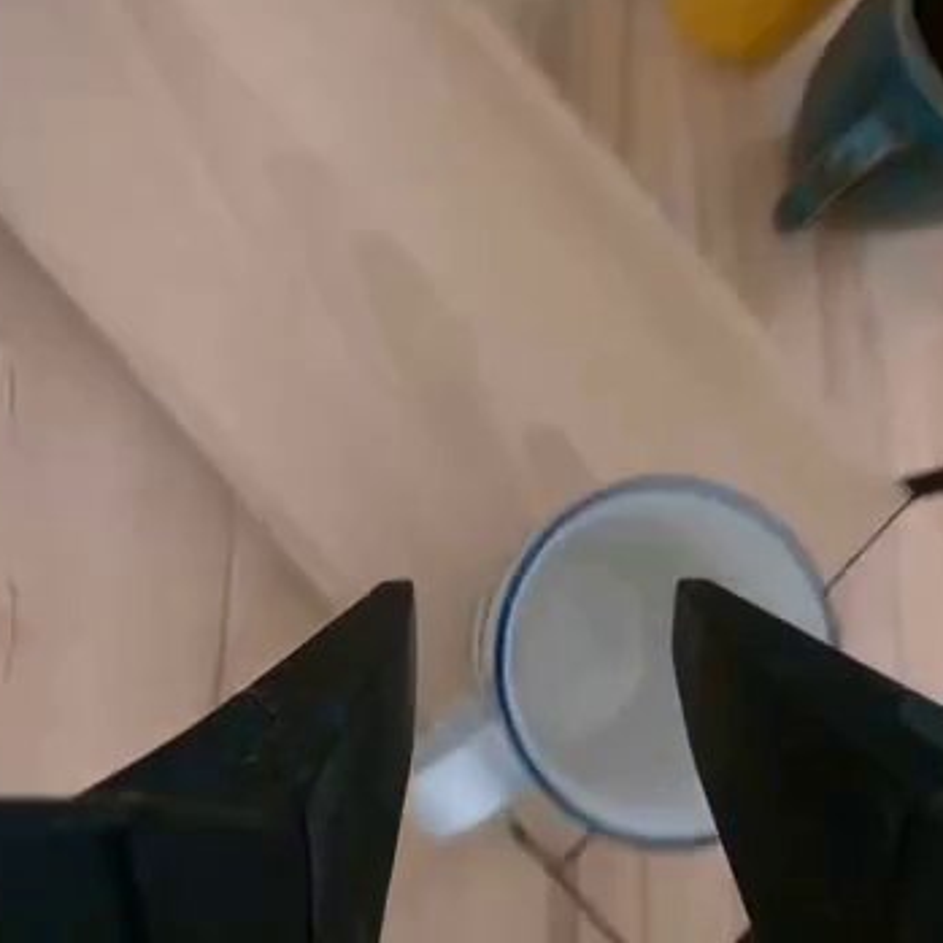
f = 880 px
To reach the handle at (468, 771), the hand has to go left.
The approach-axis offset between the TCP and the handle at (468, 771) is 7.4 cm.
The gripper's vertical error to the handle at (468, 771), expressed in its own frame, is 8.7 cm down.
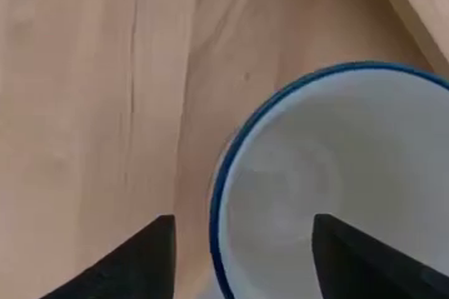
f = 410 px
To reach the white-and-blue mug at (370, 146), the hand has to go right.
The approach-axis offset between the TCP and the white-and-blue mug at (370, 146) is 4.2 cm.
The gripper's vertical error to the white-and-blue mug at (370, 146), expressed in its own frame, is 0.9 cm up.
